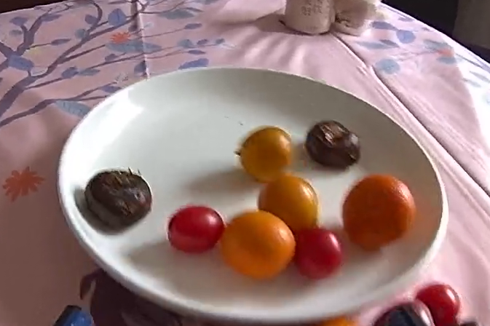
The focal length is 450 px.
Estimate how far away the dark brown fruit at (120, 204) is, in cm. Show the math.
Physical span ≈ 3.8 cm
Edge pixels: (98, 173), (134, 225)
Span in pixels = √((134 − 98)² + (225 − 173)²) = 63 px
Depth = focal length × physical span ÷ span in pixels = 450 × 3.8 ÷ 63 = 27.1 cm
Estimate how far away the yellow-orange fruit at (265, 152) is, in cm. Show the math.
Physical span ≈ 4.0 cm
Edge pixels: (246, 172), (286, 132)
Span in pixels = √((286 − 246)² + (172 − 132)²) = 57 px
Depth = focal length × physical span ÷ span in pixels = 450 × 4.0 ÷ 57 = 31.6 cm
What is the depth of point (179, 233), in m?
0.25
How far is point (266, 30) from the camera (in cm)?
55.8
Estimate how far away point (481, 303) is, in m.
0.25
